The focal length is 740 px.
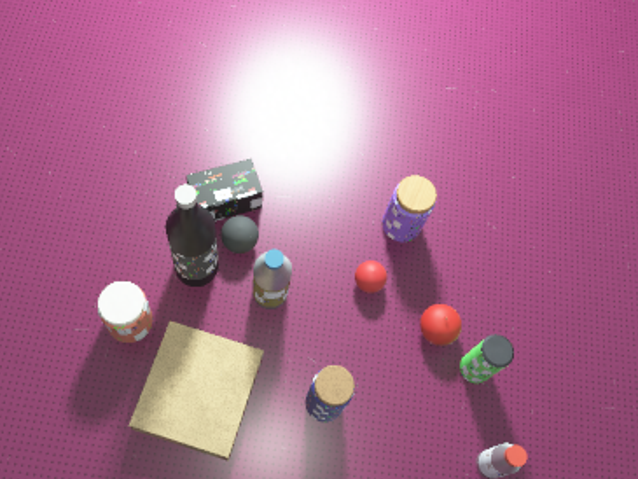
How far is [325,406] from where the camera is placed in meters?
1.12

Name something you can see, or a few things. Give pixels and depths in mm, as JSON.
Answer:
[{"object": "can", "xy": [486, 359], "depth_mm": 1170}, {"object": "bottle", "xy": [193, 240], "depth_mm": 1121}]

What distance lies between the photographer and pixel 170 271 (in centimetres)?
131.0

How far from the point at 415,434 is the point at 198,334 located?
394 millimetres

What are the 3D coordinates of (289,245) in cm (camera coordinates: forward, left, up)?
(135.0, 5.4, -1.1)

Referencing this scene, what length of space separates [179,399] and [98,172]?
45.9cm

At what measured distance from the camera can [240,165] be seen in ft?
4.33

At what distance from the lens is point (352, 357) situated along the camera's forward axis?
1.28 m

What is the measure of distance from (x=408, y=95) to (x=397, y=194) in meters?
0.33

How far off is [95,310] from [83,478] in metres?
0.27

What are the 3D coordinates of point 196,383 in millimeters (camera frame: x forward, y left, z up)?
(1196, 195, -229)

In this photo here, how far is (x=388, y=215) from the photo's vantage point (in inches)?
52.02

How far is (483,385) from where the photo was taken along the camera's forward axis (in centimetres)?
129.0

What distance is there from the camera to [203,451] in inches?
46.68

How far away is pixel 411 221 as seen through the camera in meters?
1.28
